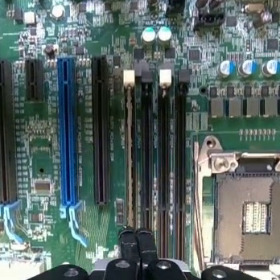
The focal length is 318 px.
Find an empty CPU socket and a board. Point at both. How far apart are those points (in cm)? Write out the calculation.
Empty CPU socket: at (257, 214), depth ~ 19.6 cm
Board: at (44, 157), depth ~ 20.5 cm
Difference in the image plane ~ 13.9 cm
Depth difference = 20.5 - 19.6 = 0.9 cm
Distance = sqrt(difference in the image plane**2 + depth difference**2) = sqrt(13.9**2 + 0.9**2) = 13.9 cm
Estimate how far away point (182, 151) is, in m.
0.194
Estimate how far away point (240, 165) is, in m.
0.195
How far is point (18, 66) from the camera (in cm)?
20.1
